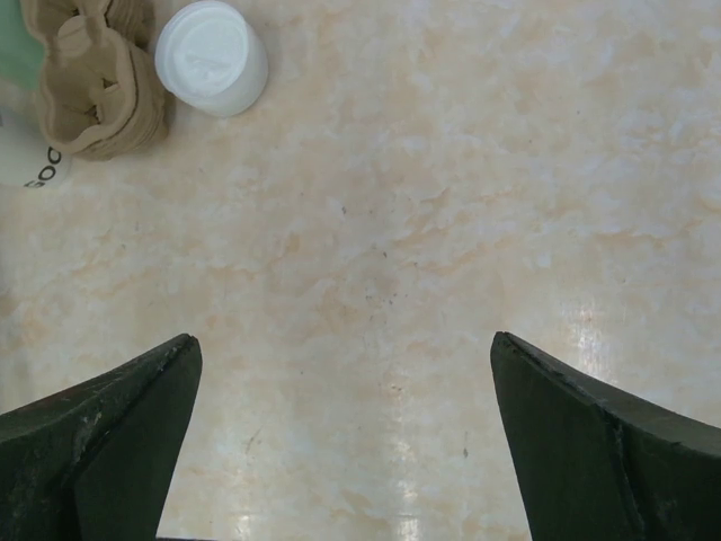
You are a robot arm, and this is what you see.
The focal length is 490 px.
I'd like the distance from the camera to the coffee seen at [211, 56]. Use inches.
17.3 inches or so.

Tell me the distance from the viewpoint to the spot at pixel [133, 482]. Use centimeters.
Looks like 10.2 centimeters.

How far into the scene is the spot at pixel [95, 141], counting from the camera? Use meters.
Depth: 0.427 meters.

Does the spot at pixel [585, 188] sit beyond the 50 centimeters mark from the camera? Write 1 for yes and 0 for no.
0

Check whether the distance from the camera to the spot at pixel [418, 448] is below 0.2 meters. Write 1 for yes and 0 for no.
0

